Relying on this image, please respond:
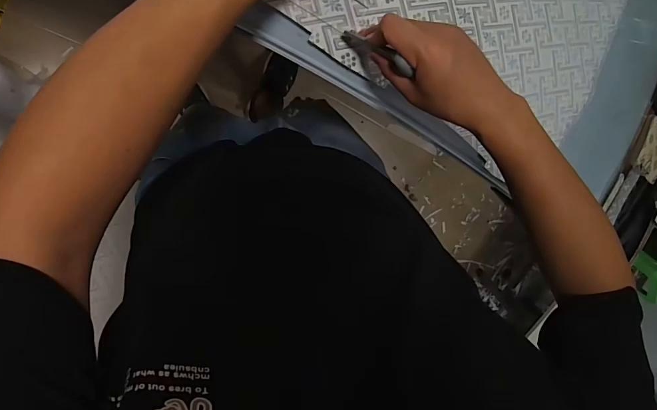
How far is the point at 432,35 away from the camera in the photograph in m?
0.31

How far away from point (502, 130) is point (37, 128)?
34.5 cm

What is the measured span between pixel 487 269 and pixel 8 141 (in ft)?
6.61

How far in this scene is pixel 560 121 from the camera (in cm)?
52.4

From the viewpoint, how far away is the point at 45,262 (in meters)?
0.17

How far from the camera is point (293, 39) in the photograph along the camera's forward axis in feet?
1.32

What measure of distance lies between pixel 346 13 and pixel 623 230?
715 mm

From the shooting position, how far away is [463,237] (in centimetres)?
177.7

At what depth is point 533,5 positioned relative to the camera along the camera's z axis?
444 mm

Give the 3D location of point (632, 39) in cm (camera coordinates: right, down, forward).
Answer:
(65.8, -32.4, 62.8)

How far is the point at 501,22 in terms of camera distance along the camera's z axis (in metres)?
0.44

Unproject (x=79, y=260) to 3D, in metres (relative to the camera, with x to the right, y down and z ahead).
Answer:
(-0.135, 0.033, 0.193)

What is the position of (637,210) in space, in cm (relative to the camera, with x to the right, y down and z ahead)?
(64.4, 2.0, 66.4)

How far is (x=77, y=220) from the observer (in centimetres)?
18.4

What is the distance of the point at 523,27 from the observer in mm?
452
